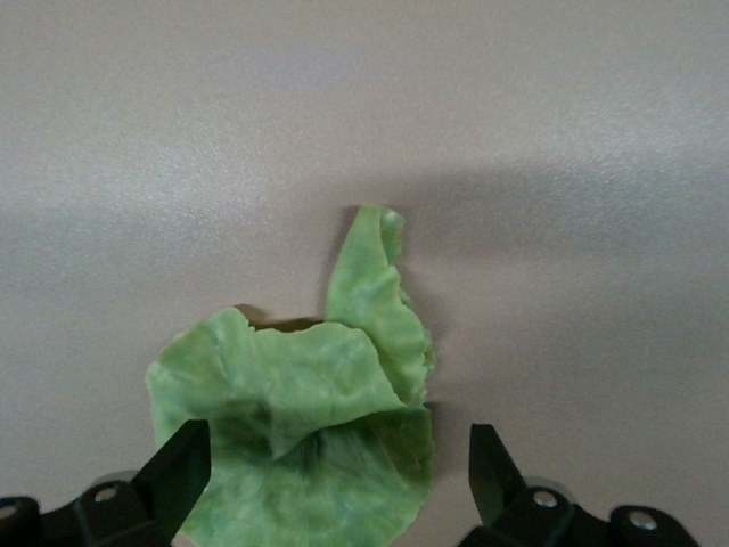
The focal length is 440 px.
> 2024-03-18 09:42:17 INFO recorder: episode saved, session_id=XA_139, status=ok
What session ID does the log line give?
The session ID in the log line is XA_139.
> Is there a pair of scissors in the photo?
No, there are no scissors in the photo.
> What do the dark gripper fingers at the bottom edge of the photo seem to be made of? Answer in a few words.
Black plastic or painted metal
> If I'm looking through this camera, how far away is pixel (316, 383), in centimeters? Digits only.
15.1
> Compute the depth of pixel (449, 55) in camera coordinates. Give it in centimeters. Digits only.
14.5
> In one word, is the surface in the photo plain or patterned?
Plain
